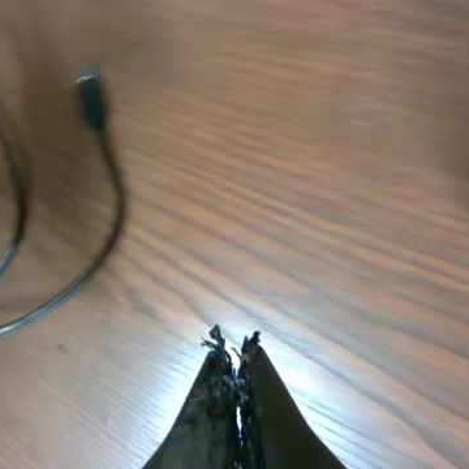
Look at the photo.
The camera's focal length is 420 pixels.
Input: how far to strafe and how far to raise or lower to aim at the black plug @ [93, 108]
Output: 85 millimeters left and 30 millimeters up, then it's aligned.
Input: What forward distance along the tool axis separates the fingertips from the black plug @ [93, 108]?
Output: Roughly 212 millimeters ahead of the tips.
